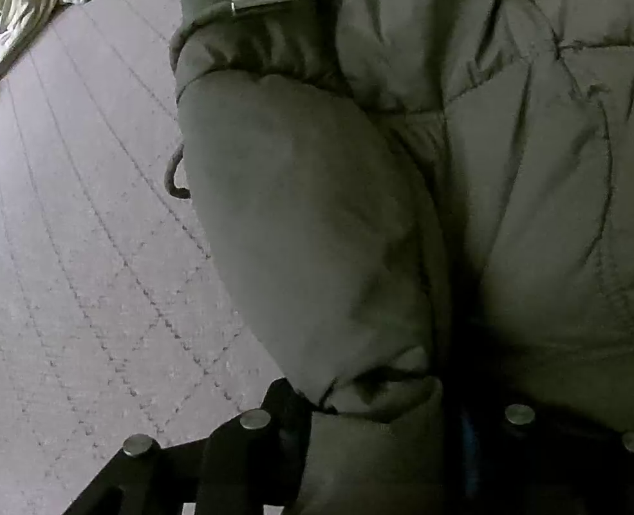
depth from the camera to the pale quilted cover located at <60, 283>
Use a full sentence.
Seen from the camera, the pale quilted cover located at <60, 283> lies at a depth of 0.181 m.
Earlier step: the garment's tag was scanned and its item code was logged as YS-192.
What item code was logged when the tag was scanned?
YS-192
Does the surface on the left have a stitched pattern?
Yes, it does.
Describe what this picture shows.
A puffy dark olive-grey garment lies on a pale quilted surface, with black gripper parts with round metal fasteners along the bottom edge.
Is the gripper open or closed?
The gripper's jaws look open, with a gap between them.
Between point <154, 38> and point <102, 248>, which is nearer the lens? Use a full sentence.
Between point <154, 38> and point <102, 248>, the nearer to the camera turns out to be point <102, 248>.
